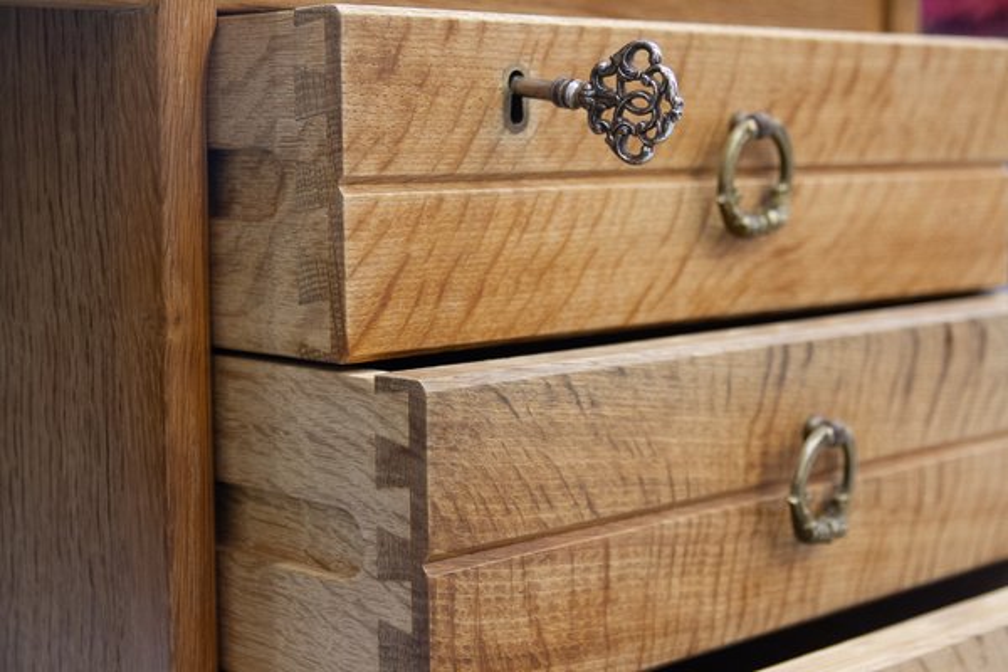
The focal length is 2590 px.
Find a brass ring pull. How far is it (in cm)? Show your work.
Position in the image: (840, 493)
Edge pixels: (815, 543), (830, 420)
Size in the image = sqrt((830 - 815)**2 + (543 - 420)**2) = 124 px
Actual size ~ 4.4 cm
Depth = focal length * actual size / size in the image = 2590 * 4.4 / 124 = 91.9 cm
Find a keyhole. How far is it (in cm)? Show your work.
Position in the image: (514, 105)
Edge pixels: (511, 69), (518, 131)
Size in the image = sqrt((518 - 511)**2 + (131 - 69)**2) = 62 px
Actual size ~ 2.1 cm
Depth = focal length * actual size / size in the image = 2590 * 2.1 / 62 = 87.7 cm
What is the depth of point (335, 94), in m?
0.806
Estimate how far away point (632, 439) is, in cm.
85.6
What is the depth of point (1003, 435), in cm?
101.7
